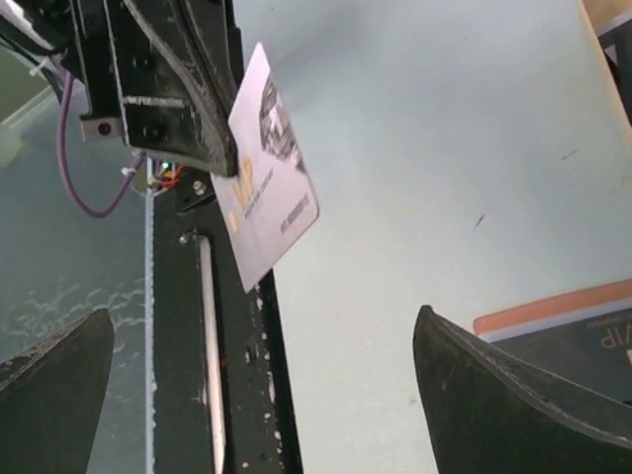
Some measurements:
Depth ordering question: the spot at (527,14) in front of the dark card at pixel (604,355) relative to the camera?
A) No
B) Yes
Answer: A
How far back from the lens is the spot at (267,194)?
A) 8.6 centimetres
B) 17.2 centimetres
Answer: B
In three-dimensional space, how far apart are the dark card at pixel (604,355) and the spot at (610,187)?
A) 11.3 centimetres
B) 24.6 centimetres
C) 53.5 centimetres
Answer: A
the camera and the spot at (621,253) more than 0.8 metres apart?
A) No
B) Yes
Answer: A
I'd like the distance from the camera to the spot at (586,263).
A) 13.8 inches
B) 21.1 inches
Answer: A
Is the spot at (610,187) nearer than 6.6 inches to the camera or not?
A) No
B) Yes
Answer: A
